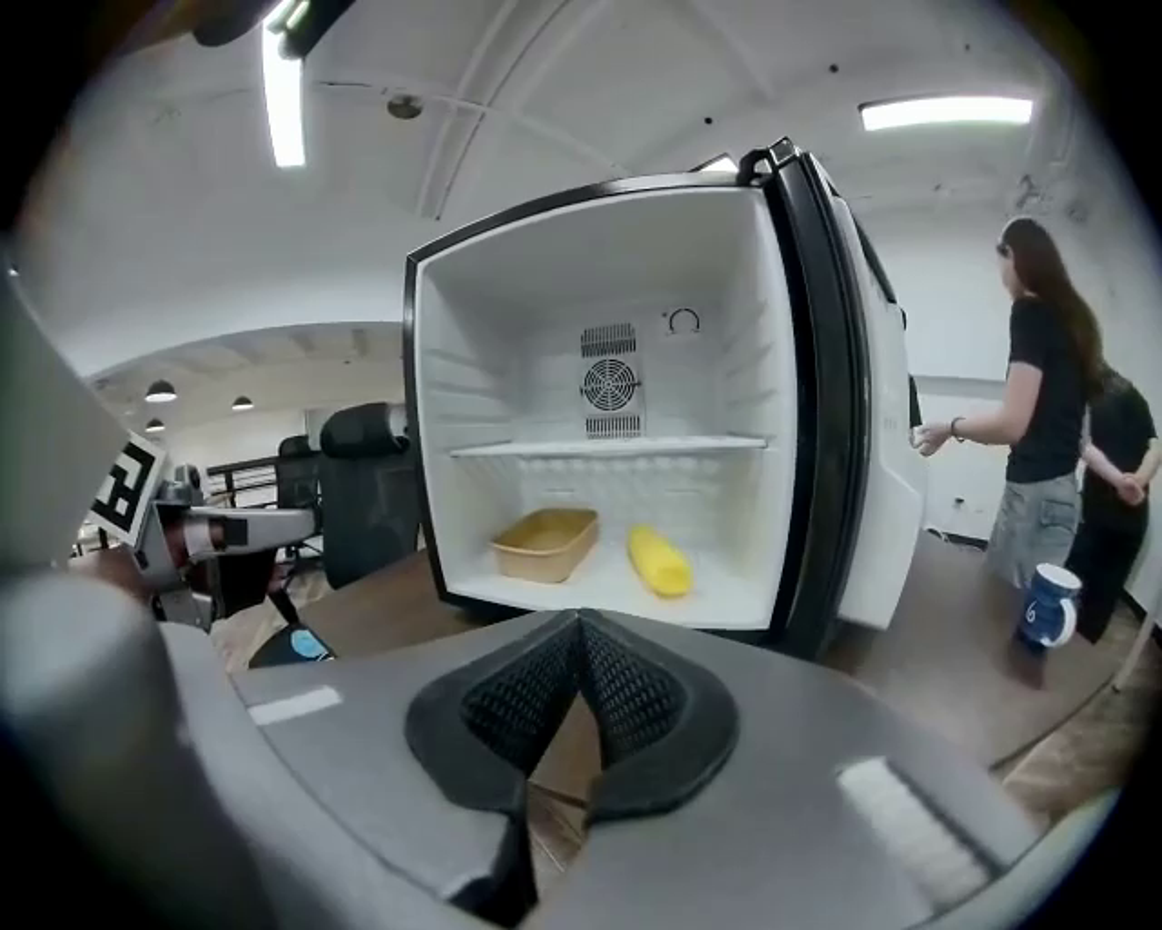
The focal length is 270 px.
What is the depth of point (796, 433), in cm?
19.5
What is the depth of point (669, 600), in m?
0.28
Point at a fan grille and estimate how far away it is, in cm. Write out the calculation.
Pixel: (610, 382)
Edge pixels: (591, 367), (627, 403)
Span in the image = √((627 − 591)² + (403 − 367)²) = 51 px
Real span ≈ 8.5 cm
Depth = focal length × real span ÷ span in the image = 270 × 8.5 ÷ 51 = 45.0 cm
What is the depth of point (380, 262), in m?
2.04
